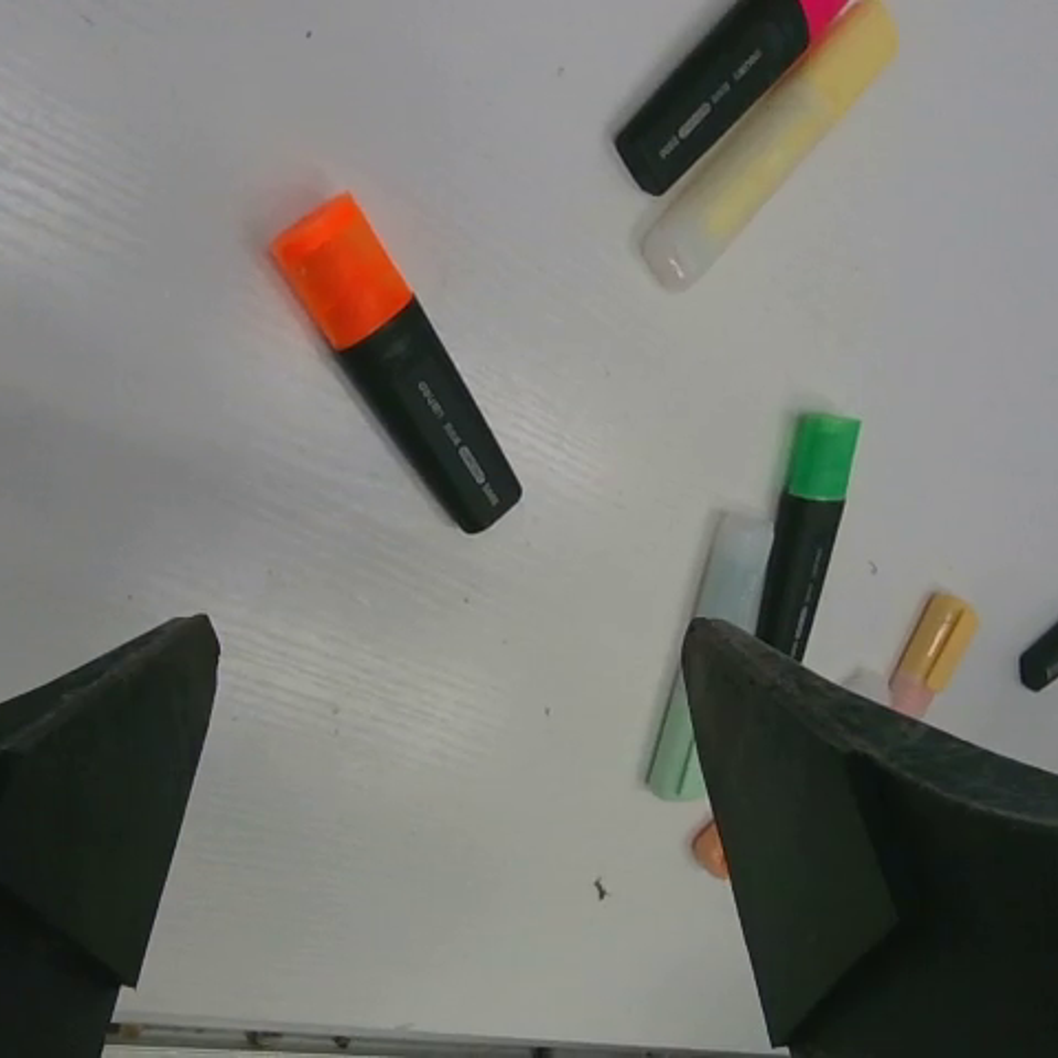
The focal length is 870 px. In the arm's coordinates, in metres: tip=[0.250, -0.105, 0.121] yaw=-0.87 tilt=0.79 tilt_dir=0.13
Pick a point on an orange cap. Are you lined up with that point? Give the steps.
Orange cap: pixel (336, 265)
Where the gripper would land if lowered vertically: (271, 513)
Error right in the picture: about 0.016 m
Error up in the picture: about 0.067 m
Picture right, in the arm's axes = (cos(yaw), sin(yaw)) = (cos(-0.87), sin(-0.87)) = (0.645, -0.764)
Picture up, in the arm's axes = (-sin(yaw), cos(yaw)) = (0.764, 0.645)
Move = error right * picture right + error up * picture up = 0.016 * (0.645, -0.764) + 0.067 * (0.764, 0.645) = (0.062, 0.031) m
Goal = tip + move = (0.250, -0.105) + (0.062, 0.031) = (0.312, -0.074) m
Length of the move = sqrt(0.062^2 + 0.031^2) = 0.069 m
Lined up (within 0.02 m)? 0.069 >= 0.02, so no
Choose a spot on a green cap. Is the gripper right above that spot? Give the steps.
Green cap: pixel (825, 439)
Where the gripper would land if lowered vertically: (271, 513)
Error right in the picture: about 0.209 m
Error up in the picture: about 0.008 m
Picture right, in the arm's axes = (cos(yaw), sin(yaw)) = (cos(-0.87), sin(-0.87)) = (0.645, -0.764)
Picture up, in the arm's axes = (-sin(yaw), cos(yaw)) = (0.764, 0.645)
Move = error right * picture right + error up * picture up = 0.209 * (0.645, -0.764) + 0.008 * (0.764, 0.645) = (0.141, -0.155) m
Goal = tip + move = (0.250, -0.105) + (0.141, -0.155) = (0.391, -0.260) m
Length of the move = sqrt(0.141^2 + (-0.155)^2) = 0.210 m
Lined up (within 0.02 m)? 0.210 >= 0.02, so no
